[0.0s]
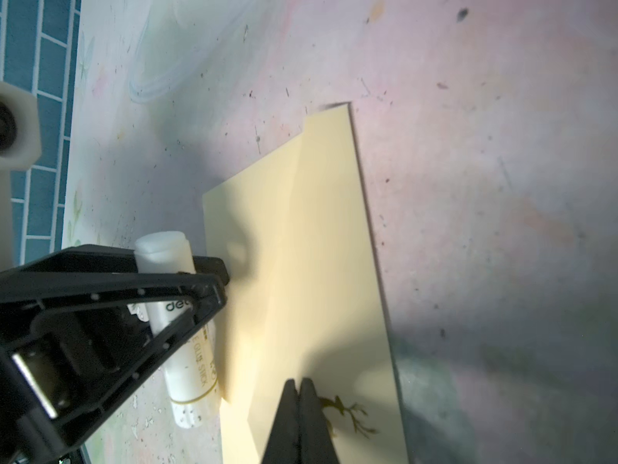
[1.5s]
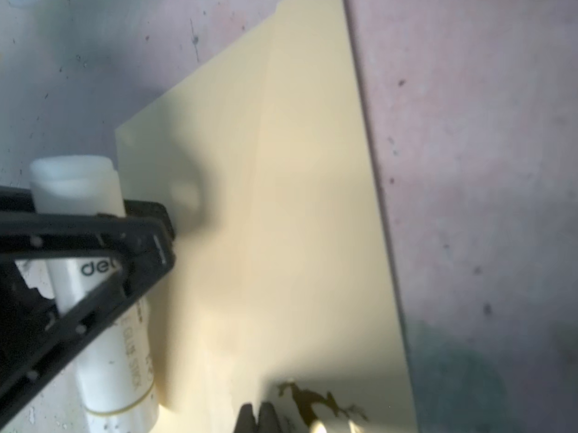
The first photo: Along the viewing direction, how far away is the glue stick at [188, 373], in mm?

123 millimetres.

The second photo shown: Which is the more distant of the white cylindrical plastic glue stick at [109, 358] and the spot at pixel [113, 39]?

The spot at pixel [113, 39].

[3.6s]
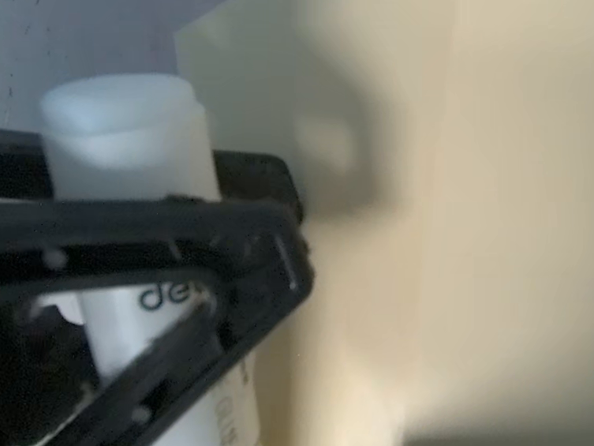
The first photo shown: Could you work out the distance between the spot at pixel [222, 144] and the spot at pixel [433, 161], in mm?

123 millimetres.

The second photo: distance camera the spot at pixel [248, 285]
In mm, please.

99 millimetres.

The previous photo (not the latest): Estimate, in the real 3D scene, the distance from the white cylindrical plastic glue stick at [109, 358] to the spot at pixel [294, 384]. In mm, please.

59 millimetres.

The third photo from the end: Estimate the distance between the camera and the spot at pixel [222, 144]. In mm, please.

162 millimetres.

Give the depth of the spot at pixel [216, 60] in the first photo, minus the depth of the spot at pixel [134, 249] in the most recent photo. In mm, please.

94 millimetres.

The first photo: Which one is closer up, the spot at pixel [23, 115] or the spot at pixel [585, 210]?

The spot at pixel [585, 210].

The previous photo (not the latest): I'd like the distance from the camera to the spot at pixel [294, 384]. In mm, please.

89 millimetres.

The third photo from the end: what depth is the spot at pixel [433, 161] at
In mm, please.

89 millimetres.

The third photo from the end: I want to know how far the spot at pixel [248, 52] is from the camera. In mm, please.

152 millimetres.

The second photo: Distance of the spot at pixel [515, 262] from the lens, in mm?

68 millimetres.

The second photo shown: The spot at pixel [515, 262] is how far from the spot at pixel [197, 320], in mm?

93 millimetres.

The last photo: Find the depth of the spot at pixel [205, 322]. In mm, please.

82 millimetres.

